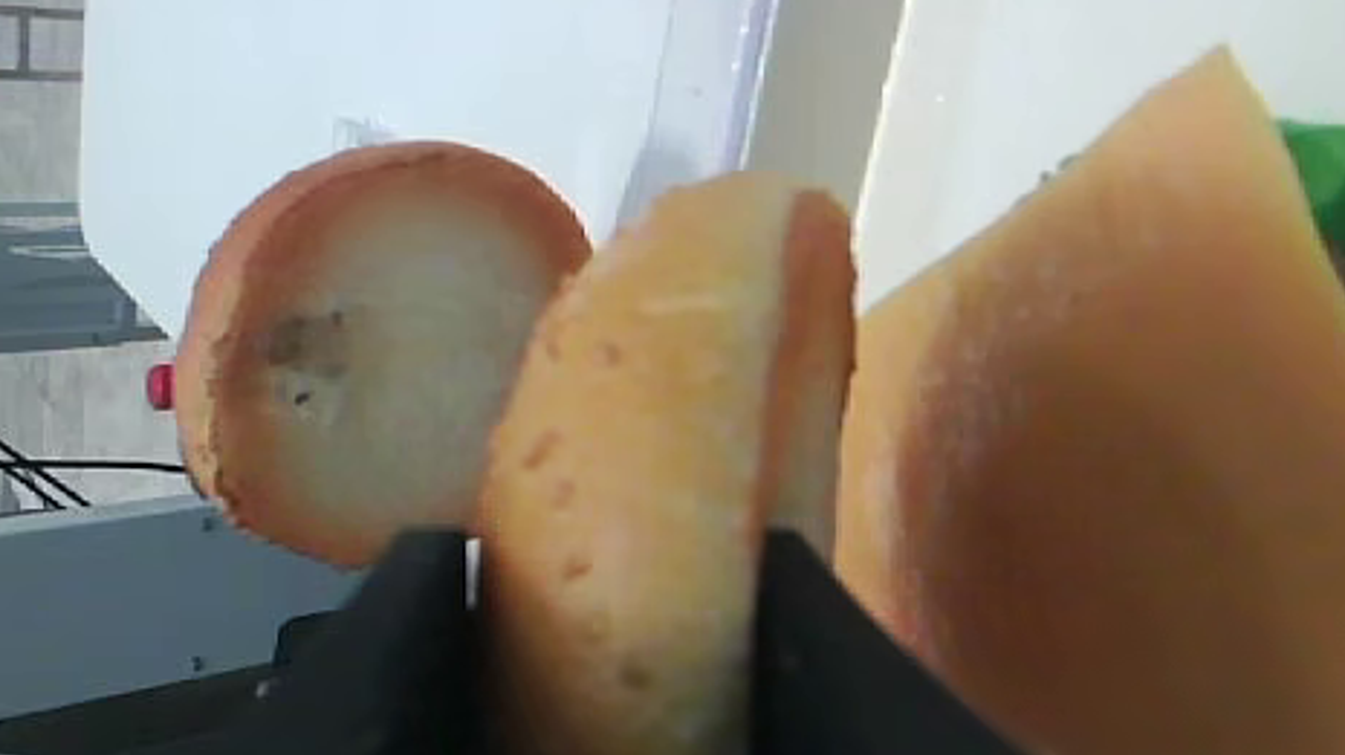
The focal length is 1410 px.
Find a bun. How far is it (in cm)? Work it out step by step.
Location: (365, 308)
Endpoints: (270, 539), (447, 146)
Size in the image = √((447 − 270)² + (539 − 146)²) = 431 px
True size ≈ 8.9 cm
Depth = focal length × true size ÷ size in the image = 1410 × 8.9 ÷ 431 = 29.1 cm
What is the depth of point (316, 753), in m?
0.08
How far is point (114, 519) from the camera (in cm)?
94.6
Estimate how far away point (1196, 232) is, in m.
0.15
